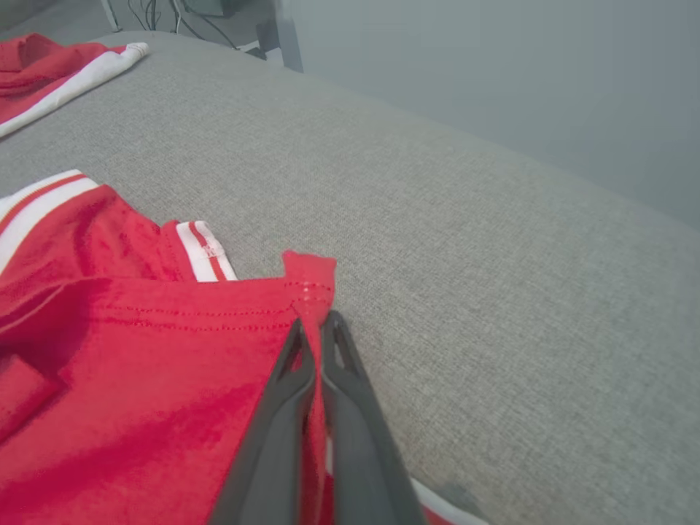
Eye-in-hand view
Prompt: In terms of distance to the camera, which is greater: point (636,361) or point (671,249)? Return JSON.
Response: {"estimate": "point (671,249)"}

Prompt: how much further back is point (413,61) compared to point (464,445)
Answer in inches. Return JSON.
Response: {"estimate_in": 17.1}

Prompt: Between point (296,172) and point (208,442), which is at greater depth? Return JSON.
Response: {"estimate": "point (296,172)"}

